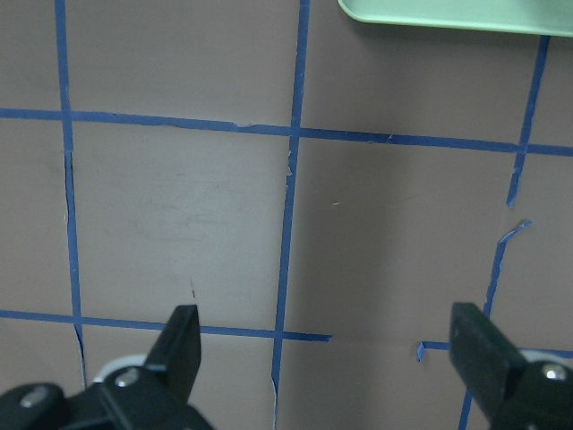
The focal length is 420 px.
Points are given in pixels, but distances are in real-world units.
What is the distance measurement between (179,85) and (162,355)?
14.36 inches

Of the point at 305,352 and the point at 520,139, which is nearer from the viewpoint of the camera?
the point at 520,139

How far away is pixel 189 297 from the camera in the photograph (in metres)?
0.48

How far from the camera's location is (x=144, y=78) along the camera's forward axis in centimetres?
42.3

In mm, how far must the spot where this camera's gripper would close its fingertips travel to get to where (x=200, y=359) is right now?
48

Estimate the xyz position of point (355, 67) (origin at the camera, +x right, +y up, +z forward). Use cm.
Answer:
(6.2, 14.6, 41.9)

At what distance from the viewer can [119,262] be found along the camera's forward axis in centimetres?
47.2

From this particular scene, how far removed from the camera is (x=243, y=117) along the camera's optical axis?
43.2 cm

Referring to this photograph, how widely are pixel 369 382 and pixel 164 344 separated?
0.45 meters

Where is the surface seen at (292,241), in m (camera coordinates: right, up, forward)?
(-0.002, -0.031, 0.465)

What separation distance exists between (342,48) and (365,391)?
0.40 meters

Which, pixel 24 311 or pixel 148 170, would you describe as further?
pixel 24 311

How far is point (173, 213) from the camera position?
0.46 m

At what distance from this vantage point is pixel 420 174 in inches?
17.53

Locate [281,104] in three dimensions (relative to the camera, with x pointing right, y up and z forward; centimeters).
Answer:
(-1.3, 11.2, 42.9)

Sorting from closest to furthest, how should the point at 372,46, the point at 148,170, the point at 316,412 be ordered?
the point at 372,46 → the point at 148,170 → the point at 316,412

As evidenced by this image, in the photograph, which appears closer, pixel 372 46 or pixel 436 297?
pixel 372 46

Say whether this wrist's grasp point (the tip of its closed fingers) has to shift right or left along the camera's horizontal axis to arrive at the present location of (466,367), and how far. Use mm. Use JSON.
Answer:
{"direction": "right", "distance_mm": 42}

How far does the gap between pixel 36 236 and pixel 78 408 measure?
1.440 ft

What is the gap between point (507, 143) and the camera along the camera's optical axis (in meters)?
0.44

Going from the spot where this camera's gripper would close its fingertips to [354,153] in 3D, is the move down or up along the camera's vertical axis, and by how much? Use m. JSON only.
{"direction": "up", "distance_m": 0.102}

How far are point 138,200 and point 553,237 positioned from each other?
1.502 feet

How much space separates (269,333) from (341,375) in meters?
0.10

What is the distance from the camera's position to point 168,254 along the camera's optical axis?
0.47 m

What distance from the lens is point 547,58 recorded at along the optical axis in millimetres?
415

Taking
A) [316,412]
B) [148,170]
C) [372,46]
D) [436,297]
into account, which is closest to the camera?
[372,46]

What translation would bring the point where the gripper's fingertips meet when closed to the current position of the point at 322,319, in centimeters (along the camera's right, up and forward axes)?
(2.2, -8.5, 32.9)
